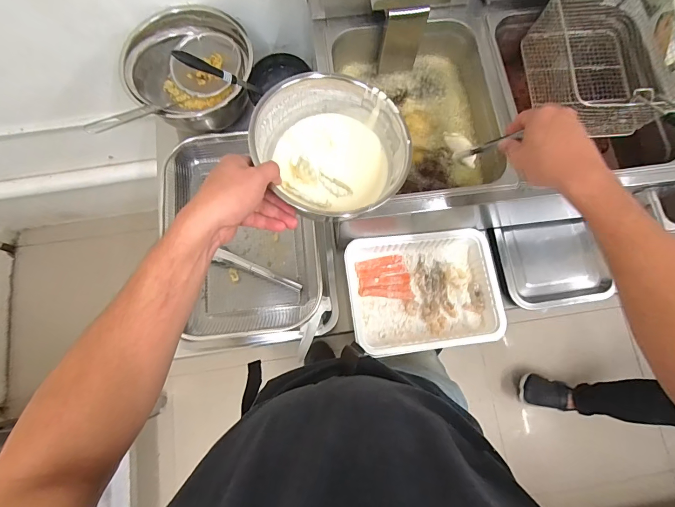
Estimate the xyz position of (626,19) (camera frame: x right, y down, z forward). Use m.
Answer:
(0.471, -0.380, 0.593)

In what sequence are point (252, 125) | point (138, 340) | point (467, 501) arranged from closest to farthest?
point (467, 501)
point (138, 340)
point (252, 125)

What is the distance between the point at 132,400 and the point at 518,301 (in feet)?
2.03

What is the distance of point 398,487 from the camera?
0.752 feet

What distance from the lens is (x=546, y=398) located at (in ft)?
4.12

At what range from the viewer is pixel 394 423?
292mm

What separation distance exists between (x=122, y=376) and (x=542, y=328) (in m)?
1.41

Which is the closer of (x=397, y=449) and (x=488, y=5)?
(x=397, y=449)

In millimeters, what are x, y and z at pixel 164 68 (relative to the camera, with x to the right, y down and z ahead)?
(-317, -338, 668)

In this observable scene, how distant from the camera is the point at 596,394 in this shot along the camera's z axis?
1.23m

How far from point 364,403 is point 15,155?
1.16 m

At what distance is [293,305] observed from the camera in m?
0.66

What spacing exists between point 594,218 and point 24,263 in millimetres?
1805

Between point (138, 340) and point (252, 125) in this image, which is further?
point (252, 125)

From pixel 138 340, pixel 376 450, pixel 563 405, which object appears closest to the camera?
pixel 376 450

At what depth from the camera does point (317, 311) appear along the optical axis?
2.059 ft

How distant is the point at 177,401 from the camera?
135.8 centimetres

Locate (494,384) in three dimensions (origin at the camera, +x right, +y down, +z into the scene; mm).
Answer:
(592, 493, 1376)

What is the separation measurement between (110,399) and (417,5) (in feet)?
2.05

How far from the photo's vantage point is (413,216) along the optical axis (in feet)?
2.24

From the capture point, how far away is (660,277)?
0.30 metres

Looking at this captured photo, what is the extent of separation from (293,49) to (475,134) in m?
0.44

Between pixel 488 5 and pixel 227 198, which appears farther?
pixel 488 5
